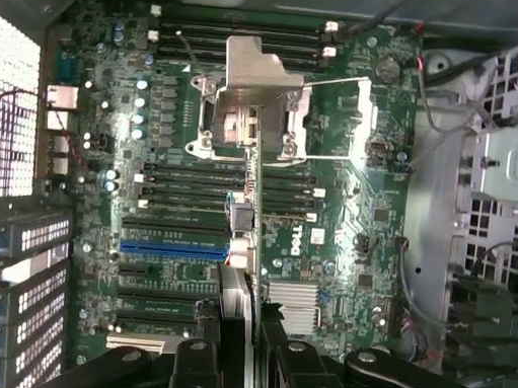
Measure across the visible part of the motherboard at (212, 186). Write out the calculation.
Physical size ≈ 29.4 cm
Edges: (63, 180), (405, 196)
Apparent size = √((405 - 63)² + (196 - 180)²) = 342 px
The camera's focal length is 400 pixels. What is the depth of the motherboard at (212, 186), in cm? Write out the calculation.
Depth = focal length · physical size / apparent size = 400 · 29.4 / 342 = 34.4 cm
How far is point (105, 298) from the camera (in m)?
0.347
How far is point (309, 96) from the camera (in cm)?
32.7
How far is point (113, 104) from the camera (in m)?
0.338
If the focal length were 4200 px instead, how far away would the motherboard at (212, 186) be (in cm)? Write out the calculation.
Depth = focal length · physical size / apparent size = 4200 · 29.4 / 342 = 361.1 cm
